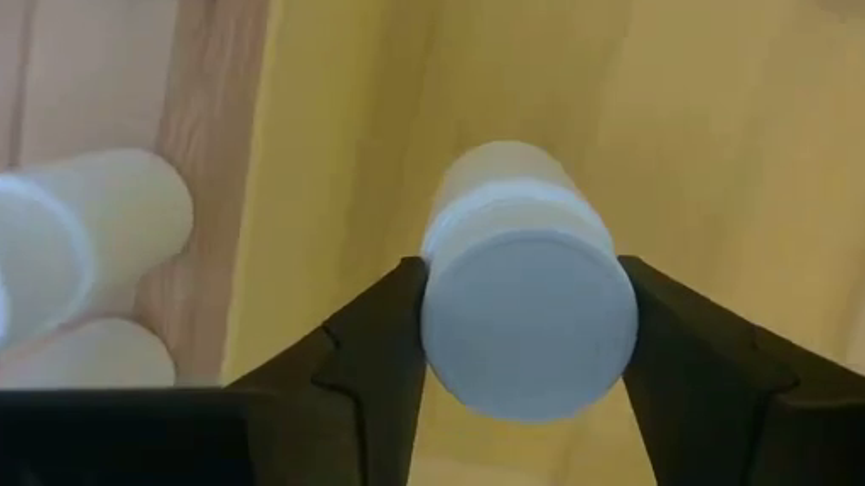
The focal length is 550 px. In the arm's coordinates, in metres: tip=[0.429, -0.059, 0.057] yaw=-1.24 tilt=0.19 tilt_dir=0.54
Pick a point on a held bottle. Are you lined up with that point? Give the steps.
Held bottle: at (527, 291)
Where the gripper would land: (520, 276)
Offset right in the picture ≈ 0.001 m
Offset up in the picture ≈ 0.005 m (measured in the arm's xy plane; from this camera angle, the point appears below the landing spot)
Picture right, in the arm's axes = (cos(yaw), sin(yaw)) = (cos(-1.24), sin(-1.24)) = (0.325, -0.946)
Picture up, in the arm's axes = (-sin(yaw), cos(yaw)) = (0.946, 0.325)
Move = offset right × picture right + offset up × picture up = 0.001 × (0.325, -0.946) + 0.005 × (0.946, 0.325) = (0.005, 0.001) m
Target = tip + move = (0.429, -0.059) + (0.005, 0.001) = (0.434, -0.058) m
Length of the move = √(0.005² + 0.001²) = 0.005 m
Lined up (within 0.02 m)? 0.005 < 0.02, so yes
